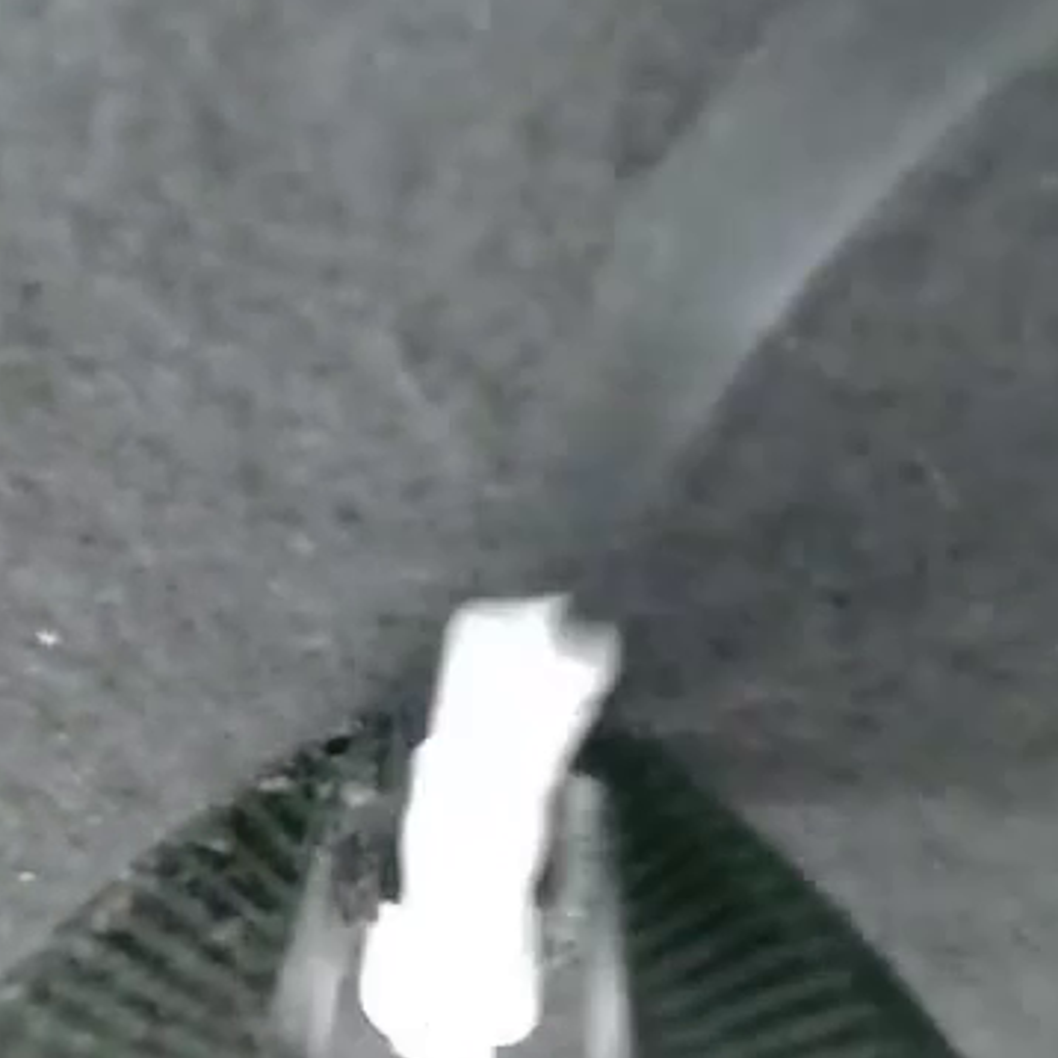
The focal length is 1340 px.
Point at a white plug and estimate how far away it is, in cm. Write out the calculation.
Position in the image: (480, 837)
Edge pixels: (396, 810), (552, 846)
Size in pixels = √((552 - 396)² + (846 - 810)²) = 160 px
True size ≈ 1.4 cm
Distance = focal length · true size / size in pixels = 1340 · 1.4 / 160 = 11.7 cm
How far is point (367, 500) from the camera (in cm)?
10.2
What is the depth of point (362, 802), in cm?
11.4
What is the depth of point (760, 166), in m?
0.078
